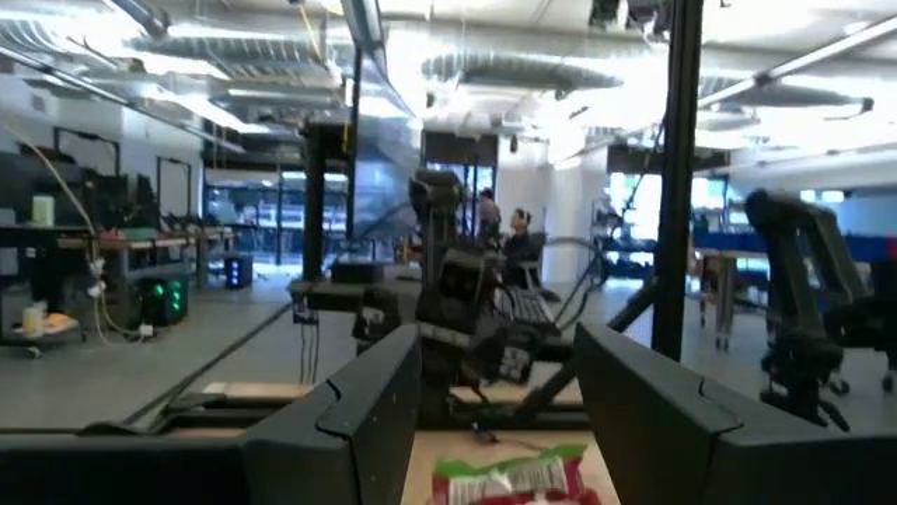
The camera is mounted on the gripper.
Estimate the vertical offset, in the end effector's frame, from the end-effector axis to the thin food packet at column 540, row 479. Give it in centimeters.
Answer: Down: 19.9 cm.
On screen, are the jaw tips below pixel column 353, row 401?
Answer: No.
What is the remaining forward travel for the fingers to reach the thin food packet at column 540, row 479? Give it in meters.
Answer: 0.149 m.
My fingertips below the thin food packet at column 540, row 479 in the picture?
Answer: No.
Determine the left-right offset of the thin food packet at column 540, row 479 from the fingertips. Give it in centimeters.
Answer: Right: 5.1 cm.
